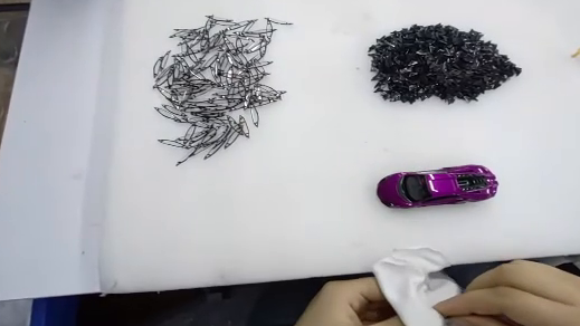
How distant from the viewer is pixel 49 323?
1.225 feet

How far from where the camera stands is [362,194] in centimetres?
24.0

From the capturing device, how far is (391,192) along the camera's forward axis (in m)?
0.229

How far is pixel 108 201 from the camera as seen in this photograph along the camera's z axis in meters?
0.265

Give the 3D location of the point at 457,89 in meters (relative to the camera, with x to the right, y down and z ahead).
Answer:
(0.127, -0.074, 0.254)

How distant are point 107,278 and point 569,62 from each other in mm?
396

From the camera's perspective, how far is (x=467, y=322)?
0.186 meters

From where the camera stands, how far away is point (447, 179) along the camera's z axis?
222 millimetres

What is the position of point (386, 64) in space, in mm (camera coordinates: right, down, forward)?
(77, -103, 268)

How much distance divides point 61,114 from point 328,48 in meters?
0.238

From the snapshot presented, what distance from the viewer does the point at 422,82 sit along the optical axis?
0.258 meters

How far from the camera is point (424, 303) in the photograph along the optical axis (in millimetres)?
199

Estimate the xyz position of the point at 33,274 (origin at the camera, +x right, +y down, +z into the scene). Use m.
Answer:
(-0.185, 0.108, 0.276)

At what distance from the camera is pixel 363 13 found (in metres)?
0.296
